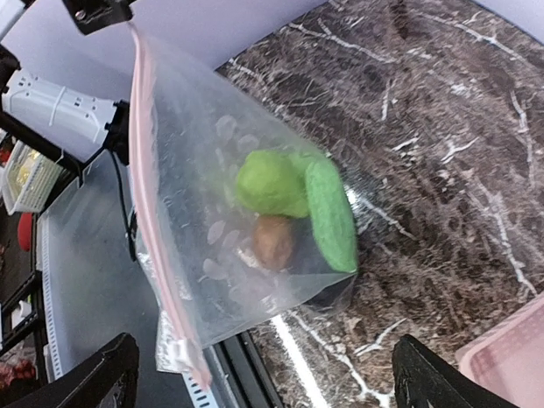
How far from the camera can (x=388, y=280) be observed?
1.089ft

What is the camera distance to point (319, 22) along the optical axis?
56.7 cm

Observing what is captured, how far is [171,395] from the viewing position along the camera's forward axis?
14.43 inches

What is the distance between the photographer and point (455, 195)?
0.34m

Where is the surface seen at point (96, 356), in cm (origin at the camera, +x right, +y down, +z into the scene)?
(-5.2, 4.6, 7.1)

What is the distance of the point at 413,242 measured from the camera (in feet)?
1.11

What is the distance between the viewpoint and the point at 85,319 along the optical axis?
0.49 metres

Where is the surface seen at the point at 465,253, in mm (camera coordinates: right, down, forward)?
(232, 59, 306)

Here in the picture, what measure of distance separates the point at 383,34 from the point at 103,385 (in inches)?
24.48

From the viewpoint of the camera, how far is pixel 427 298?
30.6 cm

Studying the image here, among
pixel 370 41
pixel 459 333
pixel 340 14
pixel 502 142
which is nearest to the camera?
pixel 459 333

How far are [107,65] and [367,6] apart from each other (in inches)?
23.01

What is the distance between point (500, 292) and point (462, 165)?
0.17 m

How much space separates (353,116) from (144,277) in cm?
43.3

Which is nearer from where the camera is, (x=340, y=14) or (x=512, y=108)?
(x=512, y=108)

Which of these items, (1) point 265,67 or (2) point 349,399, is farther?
(1) point 265,67

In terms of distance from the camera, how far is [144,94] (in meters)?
0.15
